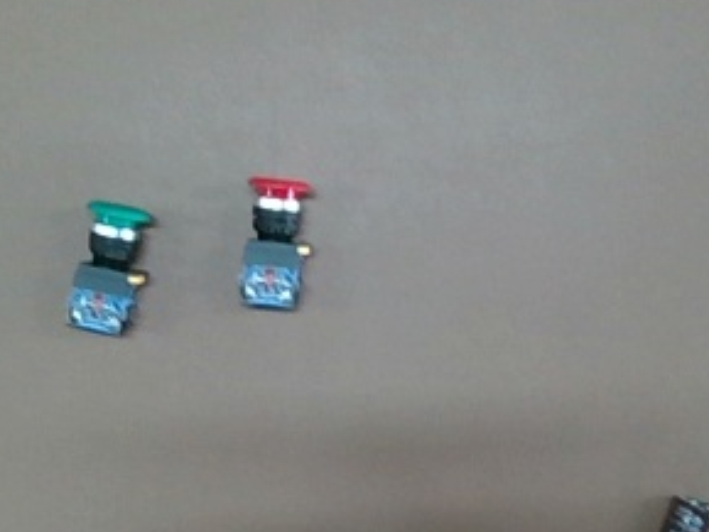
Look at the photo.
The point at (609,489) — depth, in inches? ~23.8 in
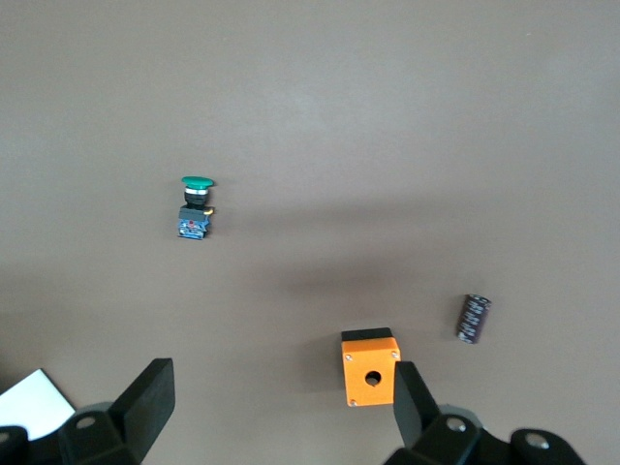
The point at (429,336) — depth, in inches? ~21.1 in
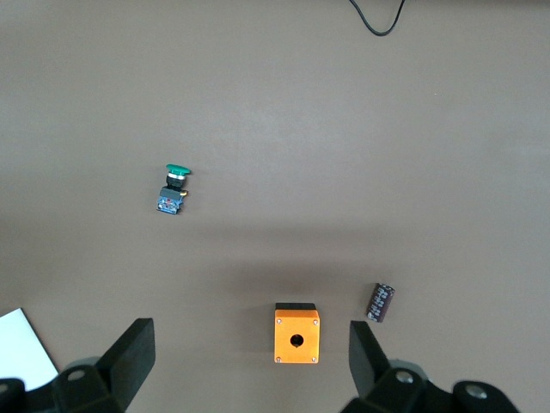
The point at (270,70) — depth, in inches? ~21.6 in
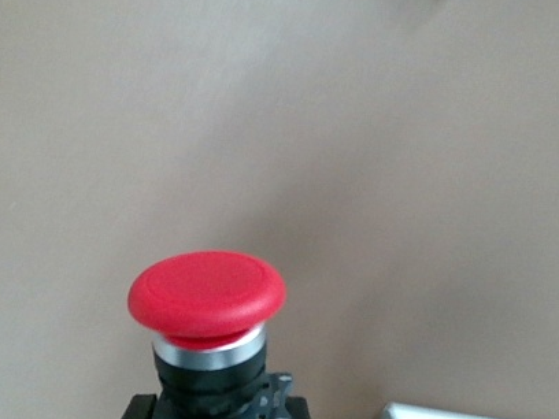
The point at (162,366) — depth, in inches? ~5.0 in
